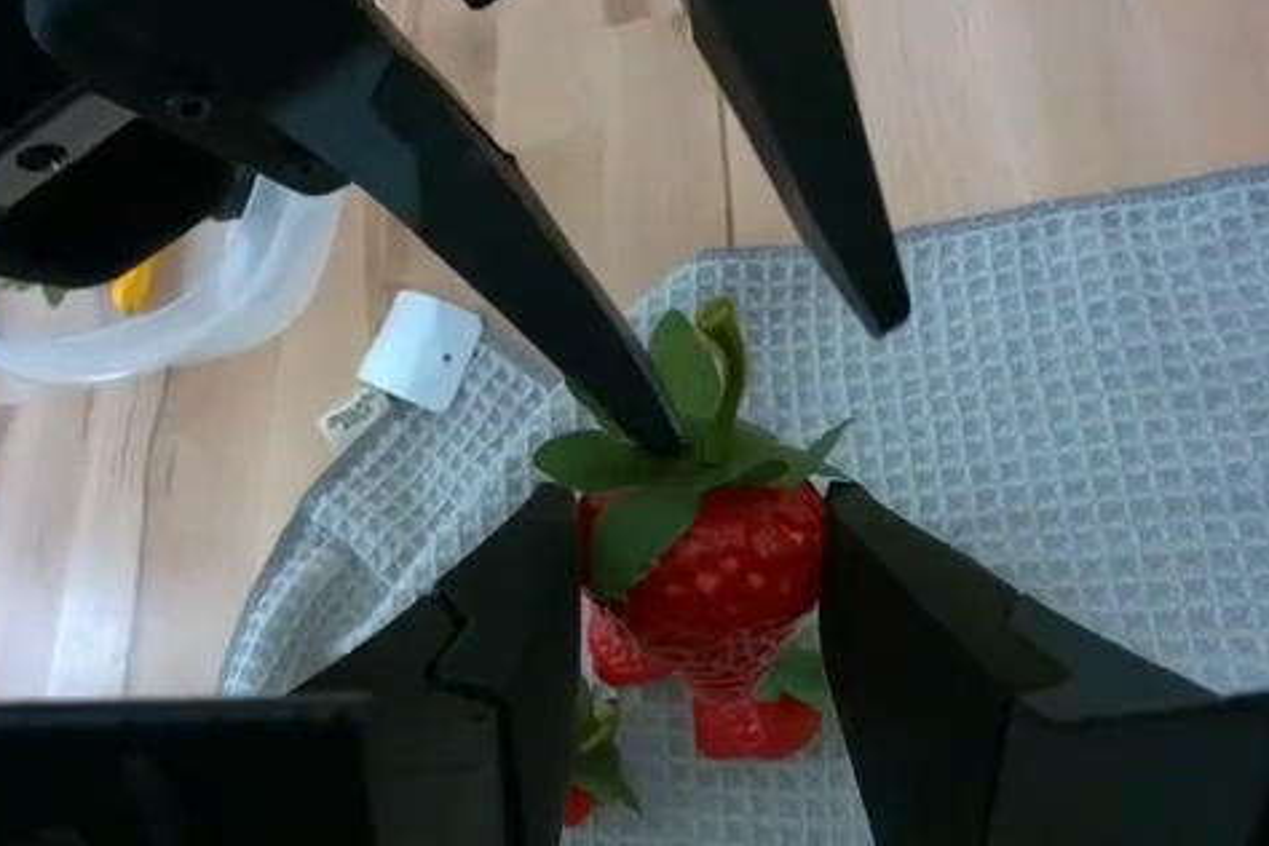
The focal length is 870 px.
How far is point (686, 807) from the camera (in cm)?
22.4
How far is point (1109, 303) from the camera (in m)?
0.23
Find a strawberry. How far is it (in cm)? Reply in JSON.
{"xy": [700, 520], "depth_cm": 9.6}
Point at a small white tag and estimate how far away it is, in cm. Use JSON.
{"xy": [354, 416], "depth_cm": 29.5}
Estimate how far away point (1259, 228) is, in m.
0.22
